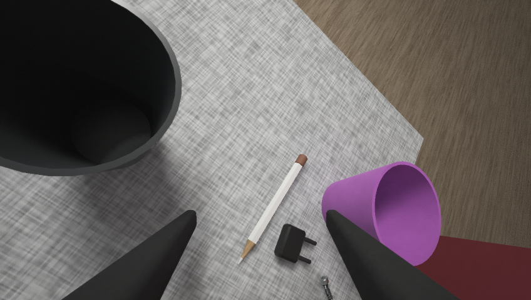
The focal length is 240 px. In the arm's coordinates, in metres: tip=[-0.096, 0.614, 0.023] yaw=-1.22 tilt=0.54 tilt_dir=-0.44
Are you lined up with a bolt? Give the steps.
Bolt: pixel (326, 287)
Spot straight below the gripper: (232, 211)
Gap right in the picture ≈ 0.102 m
Gap up in the picture ≈ -0.080 m
Picture right, in the arm's axes = (cos(yaw), sin(yaw)) = (cos(-1.22), sin(-1.22)) = (0.344, -0.939)
Picture up, in the arm's axes = (-sin(yaw), cos(yaw)) = (0.939, 0.344)
Move = gap right · picture right + gap up · picture up = 0.102 · (0.344, -0.939) + (-0.080) · (0.939, 0.344) = (-0.040, -0.123) m
New position = tip + move = (-0.096, 0.614) + (-0.040, -0.123) = (-0.136, 0.491) m
Distance to move = √((-0.040)² + (-0.123)²) = 0.129 m
Lined up (within 0.02 m)? 0.129 ≥ 0.02, so no
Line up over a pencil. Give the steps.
Pencil: pixel (273, 205)
Spot straight below the gripper: (232, 211)
Gap right in the picture ≈ 0.040 m
Gap up in the picture ≈ 0.005 m
Picture right, in the arm's axes = (cos(yaw), sin(yaw)) = (cos(-1.22), sin(-1.22)) = (0.344, -0.939)
Picture up, in the arm's axes = (-sin(yaw), cos(yaw)) = (0.939, 0.344)
Move = gap right · picture right + gap up · picture up = 0.040 · (0.344, -0.939) + 0.005 · (0.939, 0.344) = (0.018, -0.036) m
New position = tip + move = (-0.096, 0.614) + (0.018, -0.036) = (-0.078, 0.578) m
Distance to move = √(0.018² + (-0.036)²) = 0.040 m
Lined up before the move (within 0.02 m)? 0.040 ≥ 0.02, so no
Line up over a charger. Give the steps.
Charger: pixel (292, 244)
Spot straight below the gripper: (232, 211)
Gap right in the picture ≈ 0.057 m
Gap up in the picture ≈ -0.031 m
Picture right, in the arm's axes = (cos(yaw), sin(yaw)) = (cos(-1.22), sin(-1.22)) = (0.344, -0.939)
Picture up, in the arm's axes = (-sin(yaw), cos(yaw)) = (0.939, 0.344)
Move = gap right · picture right + gap up · picture up = 0.057 · (0.344, -0.939) + (-0.031) · (0.939, 0.344) = (-0.010, -0.064) m
New position = tip + move = (-0.096, 0.614) + (-0.010, -0.064) = (-0.106, 0.550) m
Distance to move = √((-0.010)² + (-0.064)²) = 0.065 m
Lined up before the move (within 0.02 m)? 0.065 ≥ 0.02, so no
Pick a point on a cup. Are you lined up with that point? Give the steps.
Cup: pixel (82, 86)
Spot straight below the gripper: (232, 211)
Gap right in the picture ≈ -0.123 m
Gap up in the picture ≈ 0.093 m
Picture right, in the arm's axes = (cos(yaw), sin(yaw)) = (cos(-1.22), sin(-1.22)) = (0.344, -0.939)
Picture up, in the arm's axes = (-sin(yaw), cos(yaw)) = (0.939, 0.344)
Move = gap right · picture right + gap up · picture up = -0.123 · (0.344, -0.939) + 0.093 · (0.939, 0.344) = (0.045, 0.147) m
New position = tip + move = (-0.096, 0.614) + (0.045, 0.147) = (-0.051, 0.761) m
Distance to move = √(0.045² + 0.147²) = 0.154 m
Lined up (within 0.02 m)? 0.154 ≥ 0.02, so no
